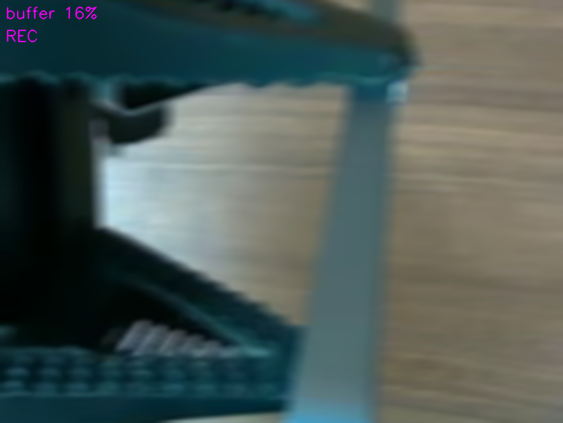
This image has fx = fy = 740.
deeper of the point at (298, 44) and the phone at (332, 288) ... point at (298, 44)
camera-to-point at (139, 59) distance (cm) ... 11.7
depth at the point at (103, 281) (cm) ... 18.7
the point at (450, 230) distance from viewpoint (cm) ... 39.9
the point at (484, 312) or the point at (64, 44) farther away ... point at (484, 312)
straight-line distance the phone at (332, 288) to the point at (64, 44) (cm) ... 6.3
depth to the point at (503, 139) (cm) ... 41.0
